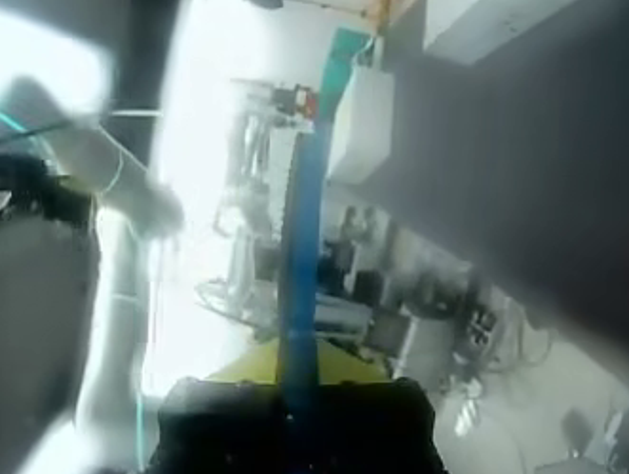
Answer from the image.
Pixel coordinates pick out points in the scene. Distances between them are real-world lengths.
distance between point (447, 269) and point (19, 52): 3.20 m
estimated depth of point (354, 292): 2.47 m
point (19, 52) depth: 2.08 m
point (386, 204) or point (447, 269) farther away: point (447, 269)
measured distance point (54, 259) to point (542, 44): 4.21 m
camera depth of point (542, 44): 0.45 m
